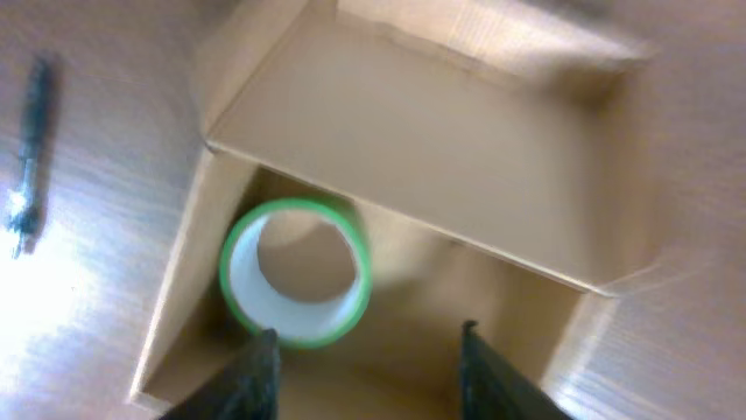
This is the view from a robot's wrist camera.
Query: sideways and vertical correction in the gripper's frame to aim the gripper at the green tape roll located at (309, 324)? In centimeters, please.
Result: left by 3.9 centimetres, down by 9.6 centimetres
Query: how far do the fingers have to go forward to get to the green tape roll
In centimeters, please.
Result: 11.6 centimetres
